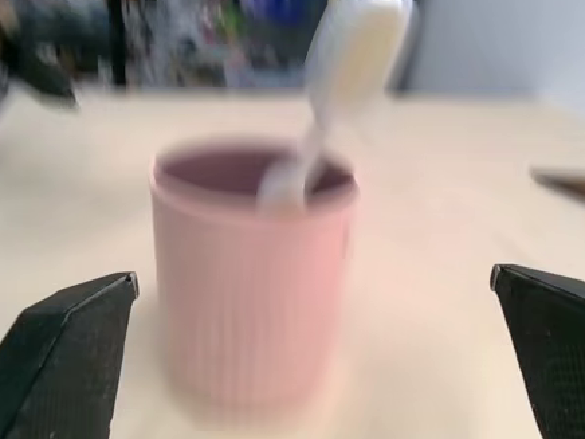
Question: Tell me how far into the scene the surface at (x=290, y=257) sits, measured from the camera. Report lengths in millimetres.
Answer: Approx. 175 mm.

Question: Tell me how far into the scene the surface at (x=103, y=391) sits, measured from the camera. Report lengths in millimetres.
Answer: Approx. 82 mm.

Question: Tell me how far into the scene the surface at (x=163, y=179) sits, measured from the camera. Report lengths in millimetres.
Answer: Approx. 199 mm.

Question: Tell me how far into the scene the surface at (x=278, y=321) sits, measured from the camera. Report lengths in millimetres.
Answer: Approx. 188 mm.

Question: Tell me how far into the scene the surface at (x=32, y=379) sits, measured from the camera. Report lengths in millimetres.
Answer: Approx. 62 mm.

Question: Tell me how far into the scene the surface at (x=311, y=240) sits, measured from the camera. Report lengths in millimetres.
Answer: Approx. 176 mm.

